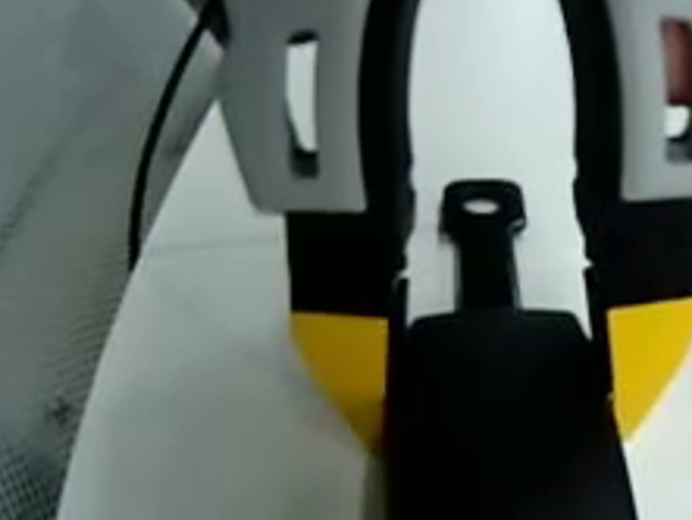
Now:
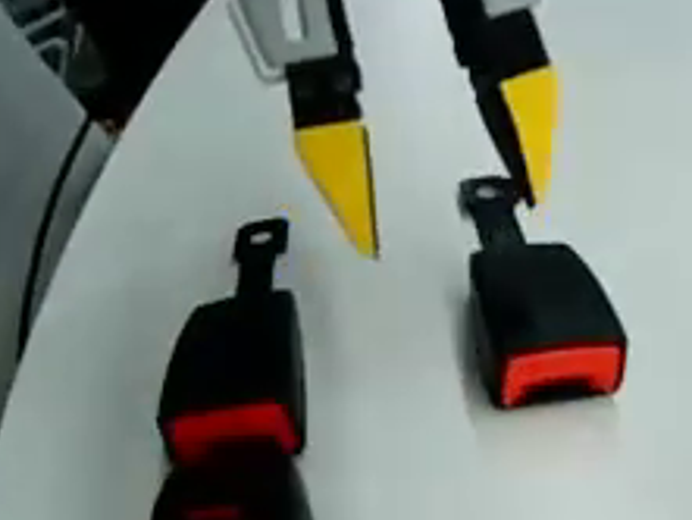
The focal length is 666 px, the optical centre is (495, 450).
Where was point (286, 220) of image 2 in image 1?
[516, 185]
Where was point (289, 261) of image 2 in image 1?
[531, 240]
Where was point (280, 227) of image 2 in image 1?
[509, 193]
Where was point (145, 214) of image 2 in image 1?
hidden
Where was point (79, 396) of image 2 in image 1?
[204, 430]
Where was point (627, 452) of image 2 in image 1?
out of view
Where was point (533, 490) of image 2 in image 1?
out of view
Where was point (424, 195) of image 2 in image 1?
out of view
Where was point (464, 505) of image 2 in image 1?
out of view
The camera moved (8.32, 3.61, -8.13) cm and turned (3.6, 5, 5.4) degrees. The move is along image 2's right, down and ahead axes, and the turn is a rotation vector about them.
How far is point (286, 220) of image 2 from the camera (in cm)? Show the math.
In image 1: (516, 185)
Lens distortion: too large to triangulate
Depth by eye ≈ 30.5 cm
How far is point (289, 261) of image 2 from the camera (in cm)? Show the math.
In image 1: (531, 240)
Lens distortion: too large to triangulate
Depth by eye ≈ 29.1 cm
